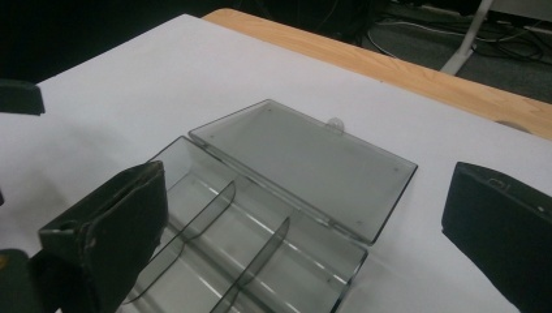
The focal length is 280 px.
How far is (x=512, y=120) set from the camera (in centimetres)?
33.2

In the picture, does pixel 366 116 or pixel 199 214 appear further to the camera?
pixel 366 116

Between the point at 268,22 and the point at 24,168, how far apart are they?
434 millimetres

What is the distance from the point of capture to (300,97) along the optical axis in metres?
0.350

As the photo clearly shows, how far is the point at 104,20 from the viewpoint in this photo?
847 mm

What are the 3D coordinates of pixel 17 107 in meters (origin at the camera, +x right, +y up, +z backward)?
(-0.197, 0.037, -0.215)

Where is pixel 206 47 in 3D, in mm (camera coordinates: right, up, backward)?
(-109, 170, -444)

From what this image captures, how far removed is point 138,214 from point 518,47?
2.026m

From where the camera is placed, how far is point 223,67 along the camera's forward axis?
1.327 feet

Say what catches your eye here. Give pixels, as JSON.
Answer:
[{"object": "dividers", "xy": [251, 260]}]

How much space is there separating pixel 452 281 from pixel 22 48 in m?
0.941

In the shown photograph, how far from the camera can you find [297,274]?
0.212 m

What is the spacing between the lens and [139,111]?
1.151 ft

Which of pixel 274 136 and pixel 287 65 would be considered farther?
pixel 287 65

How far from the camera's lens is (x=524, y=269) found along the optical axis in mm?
65

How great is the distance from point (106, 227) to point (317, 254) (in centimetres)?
18.6

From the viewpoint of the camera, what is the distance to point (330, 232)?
0.627 ft

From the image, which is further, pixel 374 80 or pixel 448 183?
pixel 374 80
